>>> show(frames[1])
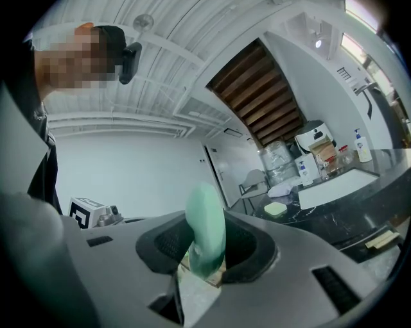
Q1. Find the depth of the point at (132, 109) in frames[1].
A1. Around 1.48 meters.

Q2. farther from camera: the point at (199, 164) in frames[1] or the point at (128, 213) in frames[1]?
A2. I'd go with the point at (199, 164) in frames[1].

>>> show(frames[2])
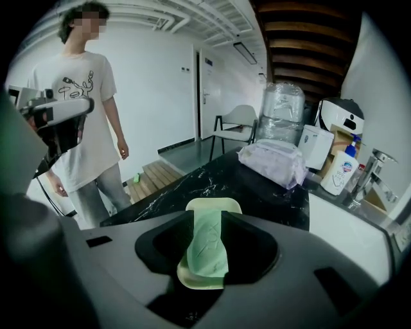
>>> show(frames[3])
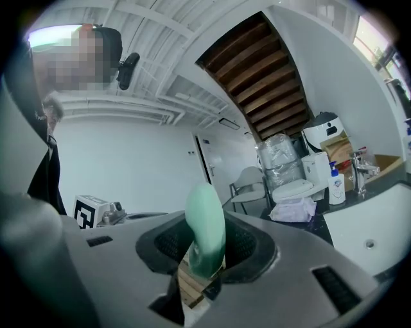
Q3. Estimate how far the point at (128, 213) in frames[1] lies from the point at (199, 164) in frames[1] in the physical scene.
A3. Roughly 1.87 meters in a straight line.

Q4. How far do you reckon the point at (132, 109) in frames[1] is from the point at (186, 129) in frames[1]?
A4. About 1.29 meters, straight-line.

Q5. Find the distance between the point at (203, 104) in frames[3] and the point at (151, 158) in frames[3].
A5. Best guess: 1.51 meters.

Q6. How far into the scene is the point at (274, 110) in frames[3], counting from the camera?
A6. Approximately 1.52 meters.

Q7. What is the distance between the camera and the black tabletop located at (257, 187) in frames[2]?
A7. It's roughly 0.20 meters from the lens.

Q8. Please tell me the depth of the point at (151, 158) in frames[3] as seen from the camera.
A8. 1.62 meters, roughly.

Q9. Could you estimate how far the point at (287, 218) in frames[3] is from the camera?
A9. Roughly 0.27 meters.

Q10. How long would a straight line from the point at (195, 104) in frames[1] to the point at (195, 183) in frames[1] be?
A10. It comes to 1.85 meters.

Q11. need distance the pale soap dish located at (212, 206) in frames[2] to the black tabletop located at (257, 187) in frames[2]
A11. Around 0.12 meters.

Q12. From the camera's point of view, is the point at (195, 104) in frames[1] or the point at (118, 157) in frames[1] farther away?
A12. It would be the point at (195, 104) in frames[1].

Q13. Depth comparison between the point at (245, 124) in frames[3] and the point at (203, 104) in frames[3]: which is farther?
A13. That's the point at (245, 124) in frames[3].

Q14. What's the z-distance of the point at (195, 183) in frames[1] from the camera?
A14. Its depth is about 2.23 meters.

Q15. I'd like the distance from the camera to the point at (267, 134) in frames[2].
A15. Somewhere near 1.08 meters.

